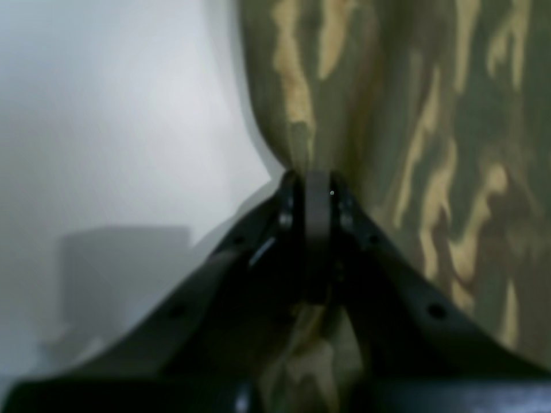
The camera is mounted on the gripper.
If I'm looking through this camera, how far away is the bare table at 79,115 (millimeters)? 120
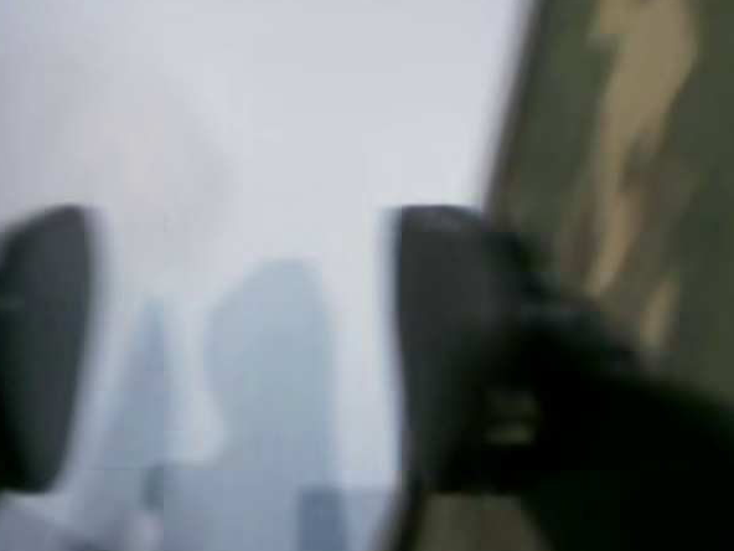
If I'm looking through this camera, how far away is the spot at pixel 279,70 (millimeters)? 157
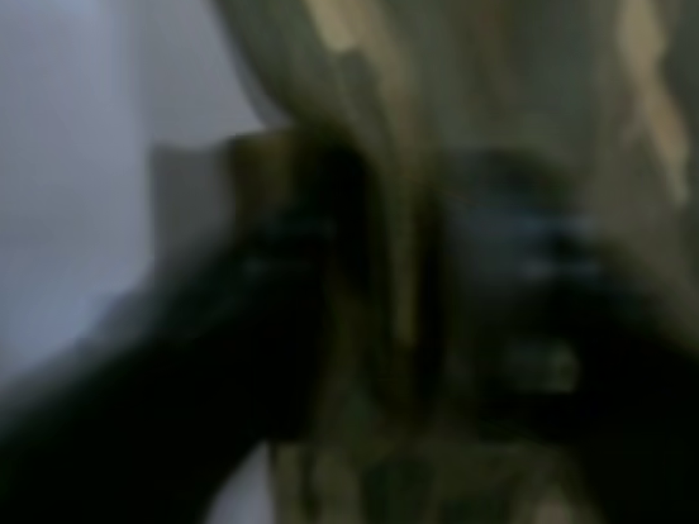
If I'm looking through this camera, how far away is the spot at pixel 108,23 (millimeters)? 148
